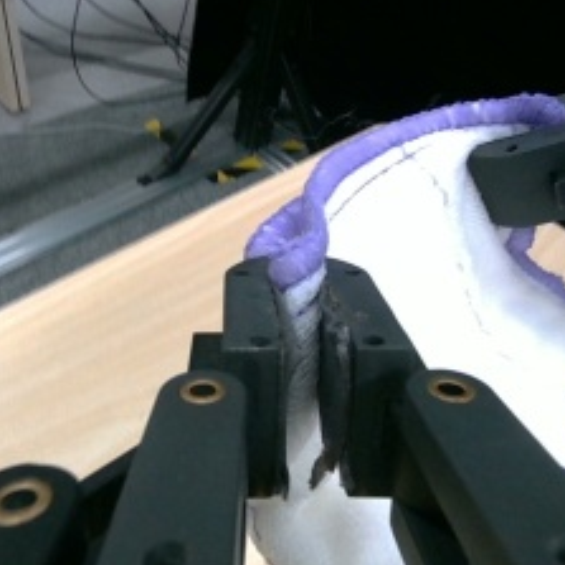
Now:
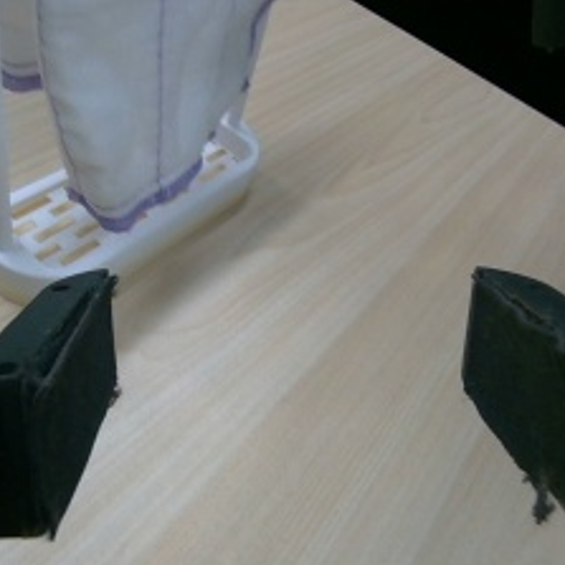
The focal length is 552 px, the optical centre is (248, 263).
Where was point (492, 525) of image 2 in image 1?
out of view
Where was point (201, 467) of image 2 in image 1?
out of view
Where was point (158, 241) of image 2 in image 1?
out of view
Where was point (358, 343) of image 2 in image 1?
out of view
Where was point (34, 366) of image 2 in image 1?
on the gripper
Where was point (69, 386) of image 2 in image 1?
on the gripper
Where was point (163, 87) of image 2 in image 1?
out of view
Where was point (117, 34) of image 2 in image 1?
out of view
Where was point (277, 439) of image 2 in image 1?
out of view
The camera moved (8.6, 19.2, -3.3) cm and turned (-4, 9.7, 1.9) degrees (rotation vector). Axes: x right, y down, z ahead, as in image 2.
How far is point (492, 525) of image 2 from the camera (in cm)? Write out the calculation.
Same point in image 1: out of view, so can't triangulate
Depth by eye ≈ 23.4 cm
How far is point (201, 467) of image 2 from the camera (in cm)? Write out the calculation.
Same point in image 1: out of view, so can't triangulate
Depth by eye ≈ 21.9 cm
